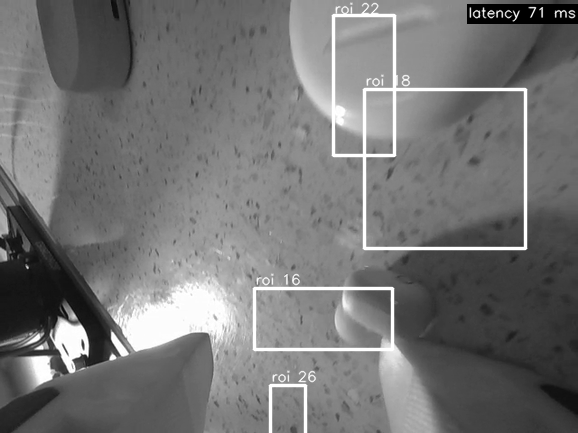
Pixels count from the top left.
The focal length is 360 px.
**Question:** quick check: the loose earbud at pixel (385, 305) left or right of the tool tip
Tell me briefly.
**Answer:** Should be right.

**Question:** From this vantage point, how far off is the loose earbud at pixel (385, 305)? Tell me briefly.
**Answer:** The camera is 8.2 cm from the loose earbud at pixel (385, 305).

